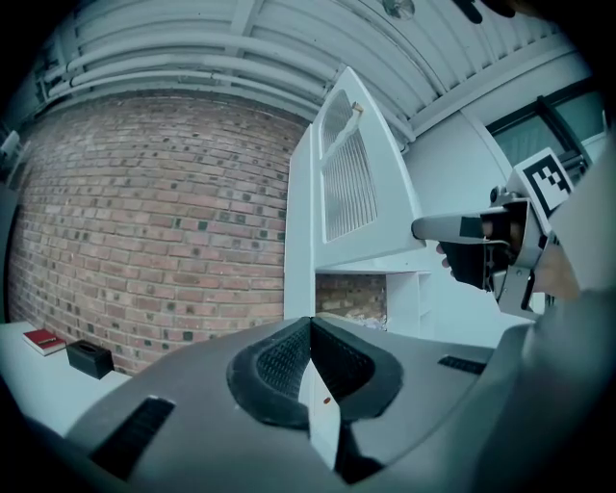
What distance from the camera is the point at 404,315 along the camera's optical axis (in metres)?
0.740

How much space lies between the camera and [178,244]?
0.491m

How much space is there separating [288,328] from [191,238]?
65.3 cm

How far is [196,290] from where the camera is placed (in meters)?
0.494

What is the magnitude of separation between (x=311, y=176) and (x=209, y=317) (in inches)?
26.72

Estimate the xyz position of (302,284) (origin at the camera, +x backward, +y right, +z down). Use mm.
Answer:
(-450, -18, 124)

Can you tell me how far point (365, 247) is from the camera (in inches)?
9.74

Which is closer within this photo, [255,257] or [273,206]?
[255,257]

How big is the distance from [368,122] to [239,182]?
2.096ft

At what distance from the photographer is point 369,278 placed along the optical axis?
94.3 centimetres

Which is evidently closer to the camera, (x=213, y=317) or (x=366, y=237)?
(x=366, y=237)

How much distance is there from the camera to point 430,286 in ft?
2.738

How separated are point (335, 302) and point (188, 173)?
102.4 cm

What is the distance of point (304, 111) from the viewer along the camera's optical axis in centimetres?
100.7

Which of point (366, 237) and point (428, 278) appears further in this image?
point (428, 278)

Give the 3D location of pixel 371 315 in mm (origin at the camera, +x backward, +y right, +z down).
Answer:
(-891, 426, 477)

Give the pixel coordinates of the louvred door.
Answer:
(349, 183)

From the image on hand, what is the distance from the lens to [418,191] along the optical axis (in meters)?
1.249
